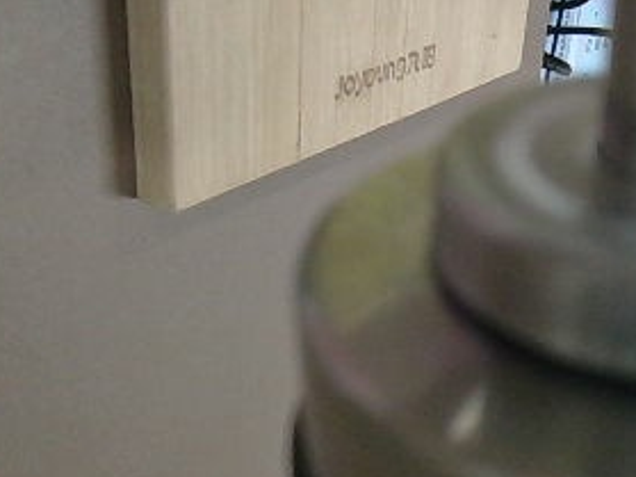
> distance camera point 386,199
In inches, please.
11.7 inches
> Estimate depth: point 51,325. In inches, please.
13.7 inches
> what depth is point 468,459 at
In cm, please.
19.9 centimeters
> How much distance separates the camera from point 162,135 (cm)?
34.3 centimeters
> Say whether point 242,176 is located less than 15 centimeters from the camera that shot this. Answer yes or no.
no
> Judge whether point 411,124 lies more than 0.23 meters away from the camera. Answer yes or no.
yes
